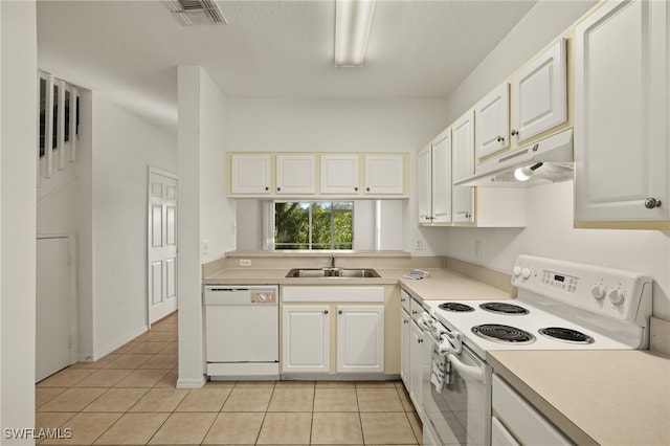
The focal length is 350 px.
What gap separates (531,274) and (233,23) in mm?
2367

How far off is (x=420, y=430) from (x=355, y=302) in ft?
3.37

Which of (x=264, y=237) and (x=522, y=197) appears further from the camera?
(x=264, y=237)

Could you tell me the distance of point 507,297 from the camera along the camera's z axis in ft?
7.06

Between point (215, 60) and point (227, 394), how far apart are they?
2.65 metres

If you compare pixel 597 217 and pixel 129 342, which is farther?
pixel 129 342

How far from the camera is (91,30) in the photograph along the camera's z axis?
2.33 metres

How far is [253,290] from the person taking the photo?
115 inches

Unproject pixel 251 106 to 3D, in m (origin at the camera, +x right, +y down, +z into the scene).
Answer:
(-0.85, -1.19, 3.52)

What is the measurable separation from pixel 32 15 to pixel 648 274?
2666 millimetres

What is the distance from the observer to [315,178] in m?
3.42

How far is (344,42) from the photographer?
2.33m

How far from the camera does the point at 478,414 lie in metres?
1.30

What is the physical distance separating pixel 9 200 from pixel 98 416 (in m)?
1.85

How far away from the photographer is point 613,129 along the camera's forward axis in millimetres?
1079

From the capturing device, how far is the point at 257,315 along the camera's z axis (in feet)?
9.58

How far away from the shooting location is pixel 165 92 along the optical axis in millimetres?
3398

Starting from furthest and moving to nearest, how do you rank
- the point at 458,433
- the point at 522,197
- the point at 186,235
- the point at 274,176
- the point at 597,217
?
the point at 274,176, the point at 186,235, the point at 522,197, the point at 458,433, the point at 597,217

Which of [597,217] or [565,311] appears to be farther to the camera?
[565,311]

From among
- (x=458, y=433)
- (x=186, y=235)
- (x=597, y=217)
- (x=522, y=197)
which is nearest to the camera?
(x=597, y=217)

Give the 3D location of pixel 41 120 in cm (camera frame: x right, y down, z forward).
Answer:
(-268, -93, 315)

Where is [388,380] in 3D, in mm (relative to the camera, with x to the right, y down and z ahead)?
(463, 1353, 2965)

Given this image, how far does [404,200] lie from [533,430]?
9.04 ft
